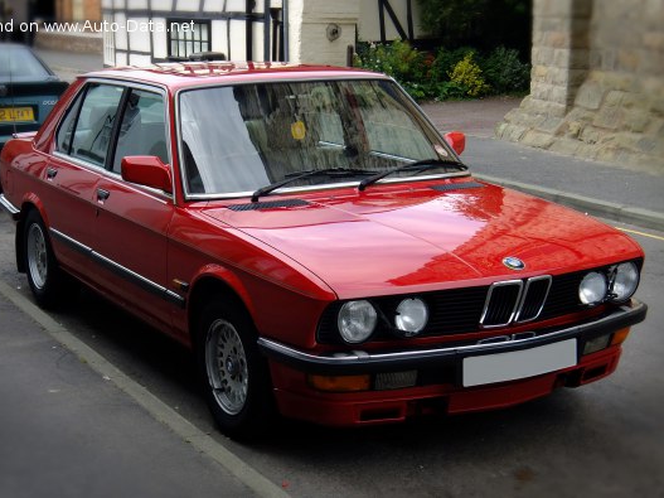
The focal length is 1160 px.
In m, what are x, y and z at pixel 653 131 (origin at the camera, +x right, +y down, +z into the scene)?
(4.06, -1.48, 14.69)

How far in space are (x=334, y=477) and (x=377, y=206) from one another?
1.38 metres

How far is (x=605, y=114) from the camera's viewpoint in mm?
15641

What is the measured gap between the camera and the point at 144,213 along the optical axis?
235 inches

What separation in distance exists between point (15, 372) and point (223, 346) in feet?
5.00

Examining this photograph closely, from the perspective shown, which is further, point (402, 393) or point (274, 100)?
point (274, 100)

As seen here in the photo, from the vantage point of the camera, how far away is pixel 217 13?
25018mm

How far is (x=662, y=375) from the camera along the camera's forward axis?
6206 mm

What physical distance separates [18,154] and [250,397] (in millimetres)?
3787

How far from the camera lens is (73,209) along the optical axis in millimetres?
6915

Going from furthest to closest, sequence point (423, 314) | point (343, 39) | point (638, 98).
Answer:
point (343, 39), point (638, 98), point (423, 314)

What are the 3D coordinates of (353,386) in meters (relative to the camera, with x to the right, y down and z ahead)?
(0.09, 0.55, 4.65)

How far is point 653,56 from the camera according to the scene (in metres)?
14.9

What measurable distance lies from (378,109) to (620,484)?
2605 mm

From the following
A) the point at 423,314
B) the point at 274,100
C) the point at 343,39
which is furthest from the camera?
the point at 343,39

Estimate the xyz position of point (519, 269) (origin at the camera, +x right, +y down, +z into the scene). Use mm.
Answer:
(781, 84, 4827)

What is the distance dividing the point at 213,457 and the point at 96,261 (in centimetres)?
208

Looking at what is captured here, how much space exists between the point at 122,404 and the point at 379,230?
5.15ft

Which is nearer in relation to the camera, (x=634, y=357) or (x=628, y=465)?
(x=628, y=465)

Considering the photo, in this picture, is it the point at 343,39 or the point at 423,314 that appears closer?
the point at 423,314

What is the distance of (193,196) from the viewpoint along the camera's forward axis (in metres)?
5.71

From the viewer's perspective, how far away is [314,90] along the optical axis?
6.27 metres

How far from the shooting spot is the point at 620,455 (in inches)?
197
